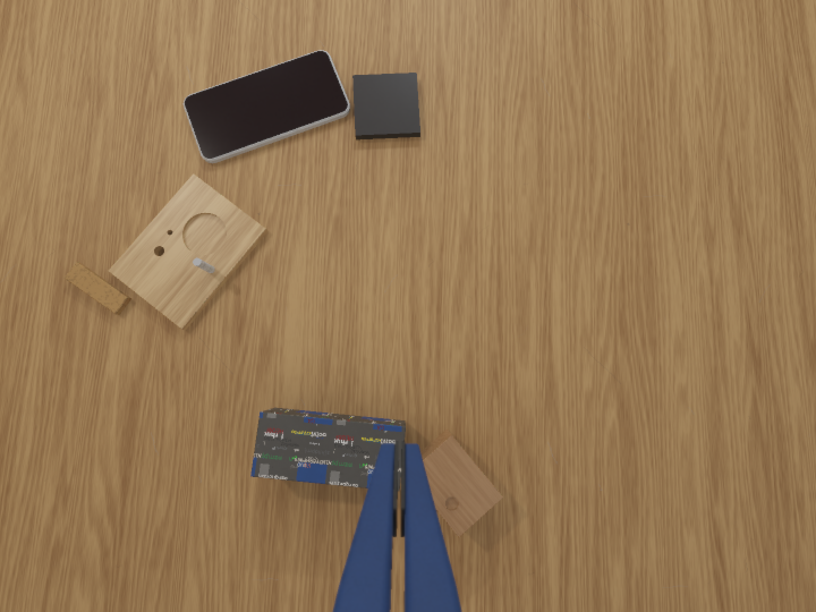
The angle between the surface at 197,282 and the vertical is 90°.
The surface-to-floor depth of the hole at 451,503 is 4 mm.
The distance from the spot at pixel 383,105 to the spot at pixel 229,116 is 158 mm.
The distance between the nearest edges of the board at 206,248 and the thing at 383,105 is 131 mm.
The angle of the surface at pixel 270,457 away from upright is 90°.
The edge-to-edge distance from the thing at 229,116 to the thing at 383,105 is 4 mm.
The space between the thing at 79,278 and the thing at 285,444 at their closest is 177 mm.
